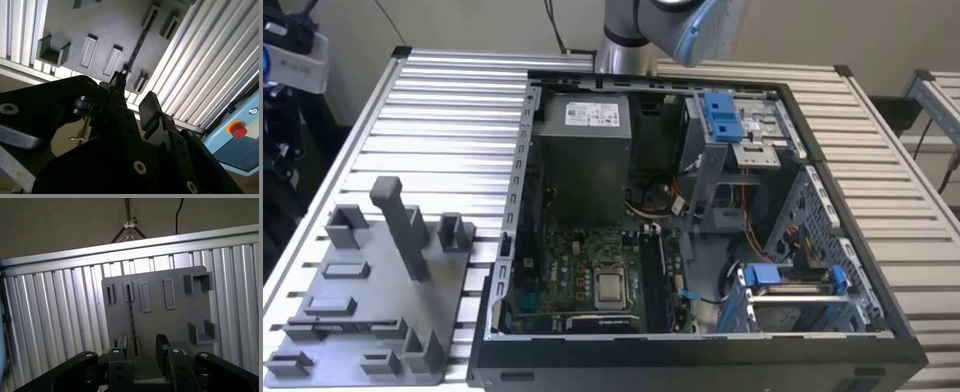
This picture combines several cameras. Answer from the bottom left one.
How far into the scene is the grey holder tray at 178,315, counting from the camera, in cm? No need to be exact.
It's about 31 cm away.
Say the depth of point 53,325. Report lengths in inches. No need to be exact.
I'd say 13 in.
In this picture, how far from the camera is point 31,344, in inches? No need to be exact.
13 in.
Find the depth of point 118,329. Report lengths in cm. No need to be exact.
Roughly 32 cm.
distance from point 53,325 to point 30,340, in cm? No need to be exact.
My estimate is 6 cm.
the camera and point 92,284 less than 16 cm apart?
no
